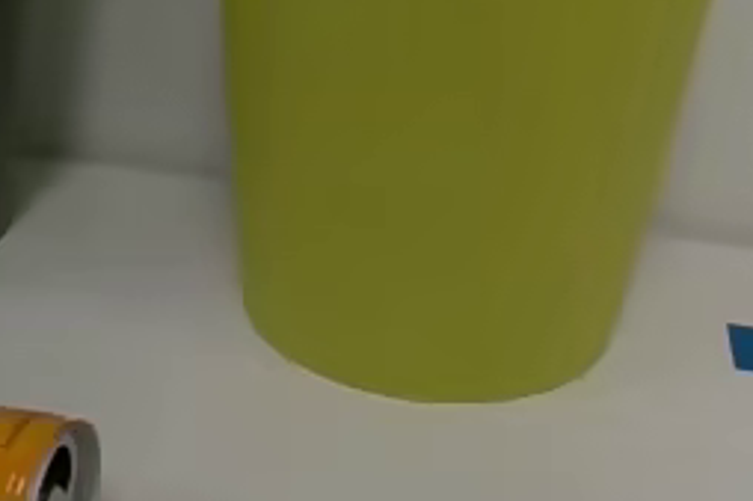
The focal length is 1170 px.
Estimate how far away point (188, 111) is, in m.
0.587
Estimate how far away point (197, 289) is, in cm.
48.9
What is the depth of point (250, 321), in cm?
46.9
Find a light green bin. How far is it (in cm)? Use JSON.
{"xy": [460, 51], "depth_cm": 36.9}
